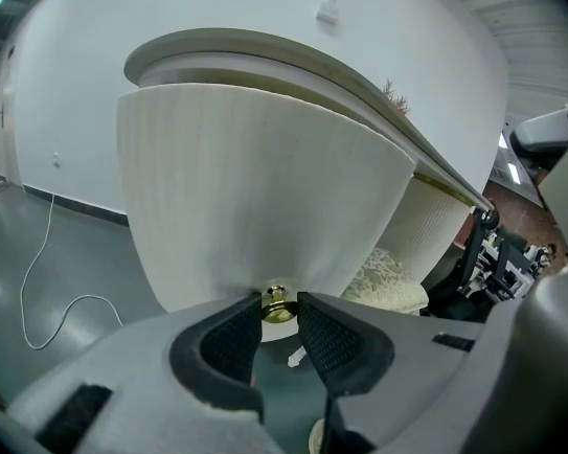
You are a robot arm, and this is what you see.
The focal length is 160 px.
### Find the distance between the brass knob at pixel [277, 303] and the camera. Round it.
around 10 cm

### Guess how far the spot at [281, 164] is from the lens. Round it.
around 7 cm

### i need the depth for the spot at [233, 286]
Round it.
around 10 cm

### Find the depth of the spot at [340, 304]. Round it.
around 8 cm

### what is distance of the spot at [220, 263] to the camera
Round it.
around 9 cm

